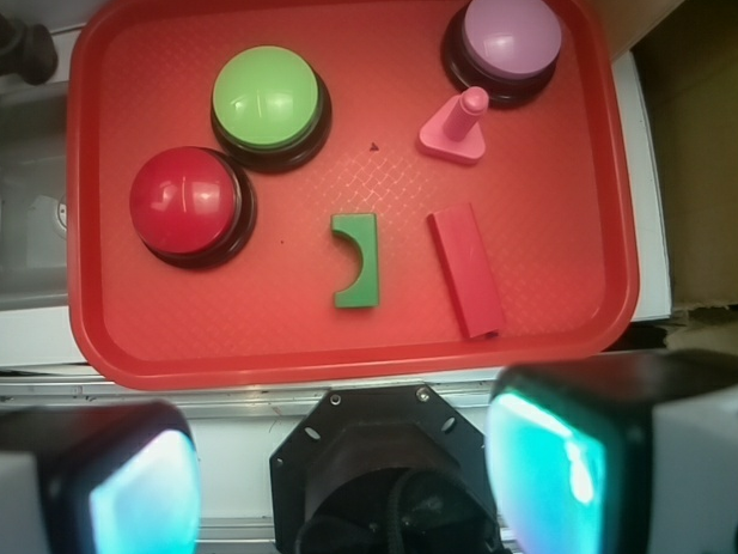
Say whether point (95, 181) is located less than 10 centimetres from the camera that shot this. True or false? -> False.
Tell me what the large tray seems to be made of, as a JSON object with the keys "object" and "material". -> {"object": "tray", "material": "plastic"}
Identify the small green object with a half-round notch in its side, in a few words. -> A toy arch block
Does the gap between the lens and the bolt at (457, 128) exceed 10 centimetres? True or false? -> True.
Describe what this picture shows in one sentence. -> A red tray holds three domed push buttons, a green block with a curved cutout, a long red block and a pink piece with a triangular base, with parts of a gripper visible at the bottom.
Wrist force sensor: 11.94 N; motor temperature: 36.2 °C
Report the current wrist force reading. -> The wrist force sensor reads 11.94 N.
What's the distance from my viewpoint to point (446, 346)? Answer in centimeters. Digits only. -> 28.5
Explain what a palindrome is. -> A palindrome is a word or phrase that reads the same forwards and backwards, such as "level".
